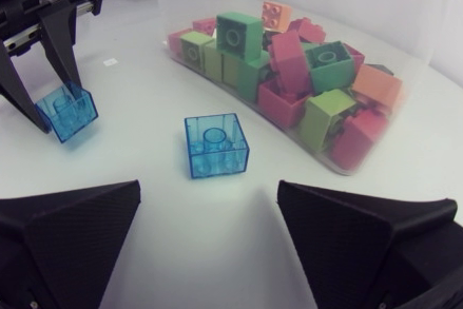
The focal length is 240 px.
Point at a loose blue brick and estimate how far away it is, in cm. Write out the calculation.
Location: (216, 146)
Opposite edges: (213, 115), (221, 175)
Apparent span = sqrt((221 - 213)^2 + (175 - 115)^2) = 61 px
True span ≈ 3.5 cm
Depth = focal length * true span / apparent span = 240 * 3.5 / 61 = 13.8 cm
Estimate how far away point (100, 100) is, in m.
0.20
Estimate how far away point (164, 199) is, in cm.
12.5
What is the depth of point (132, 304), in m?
0.08
